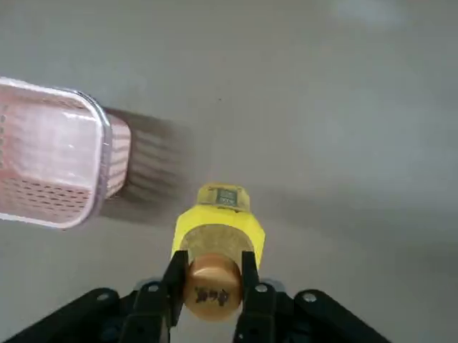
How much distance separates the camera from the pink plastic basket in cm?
Approximately 55 centimetres
